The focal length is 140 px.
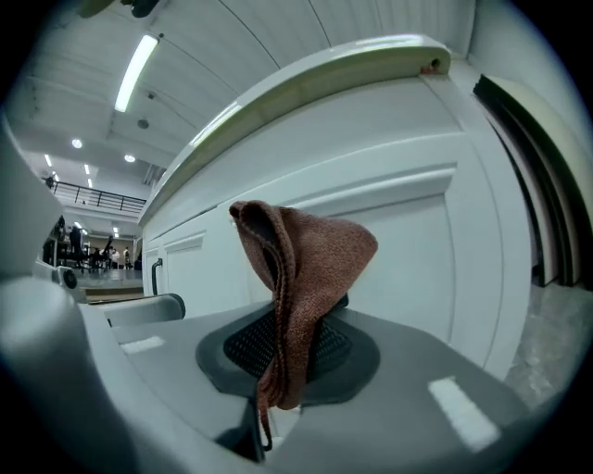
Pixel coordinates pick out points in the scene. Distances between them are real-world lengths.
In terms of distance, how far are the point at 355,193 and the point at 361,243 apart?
41 mm

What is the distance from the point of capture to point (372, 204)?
0.333 ft

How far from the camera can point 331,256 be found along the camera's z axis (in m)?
0.083

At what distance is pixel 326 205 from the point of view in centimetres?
11.5

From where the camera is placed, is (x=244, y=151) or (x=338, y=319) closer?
(x=338, y=319)

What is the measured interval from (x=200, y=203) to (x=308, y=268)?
22.7 cm

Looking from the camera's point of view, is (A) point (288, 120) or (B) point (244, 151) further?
(B) point (244, 151)

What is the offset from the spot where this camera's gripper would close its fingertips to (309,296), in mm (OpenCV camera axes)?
(16, -14, -25)

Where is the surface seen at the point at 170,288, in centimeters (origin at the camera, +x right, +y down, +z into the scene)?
(-30.5, 13.7, 26.0)

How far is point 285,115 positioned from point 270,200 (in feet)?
0.400

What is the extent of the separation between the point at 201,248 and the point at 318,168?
0.699ft

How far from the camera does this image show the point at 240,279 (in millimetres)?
154

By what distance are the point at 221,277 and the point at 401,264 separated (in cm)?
19.8

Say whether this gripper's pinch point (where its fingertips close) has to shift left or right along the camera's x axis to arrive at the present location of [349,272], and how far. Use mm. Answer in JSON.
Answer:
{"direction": "right", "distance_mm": 40}

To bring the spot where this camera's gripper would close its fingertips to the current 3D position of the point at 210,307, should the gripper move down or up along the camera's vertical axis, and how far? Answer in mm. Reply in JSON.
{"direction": "down", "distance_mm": 60}

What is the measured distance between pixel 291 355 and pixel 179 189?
0.391 metres

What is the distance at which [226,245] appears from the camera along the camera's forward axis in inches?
6.56

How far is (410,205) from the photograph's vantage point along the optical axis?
0.295ft

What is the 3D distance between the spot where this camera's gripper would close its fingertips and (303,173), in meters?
0.110

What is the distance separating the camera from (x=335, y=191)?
0.110m

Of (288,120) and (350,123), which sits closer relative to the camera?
(350,123)

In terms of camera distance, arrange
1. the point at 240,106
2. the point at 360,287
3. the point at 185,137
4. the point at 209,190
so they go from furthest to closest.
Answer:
1. the point at 185,137
2. the point at 209,190
3. the point at 240,106
4. the point at 360,287

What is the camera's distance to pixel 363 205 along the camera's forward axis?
105 mm

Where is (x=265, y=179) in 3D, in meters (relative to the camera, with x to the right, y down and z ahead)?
(-0.035, -0.061, 0.151)

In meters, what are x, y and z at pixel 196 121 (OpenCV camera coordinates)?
(-1.761, -1.974, 1.772)

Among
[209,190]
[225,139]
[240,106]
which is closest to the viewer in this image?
[240,106]

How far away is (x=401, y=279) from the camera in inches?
3.53
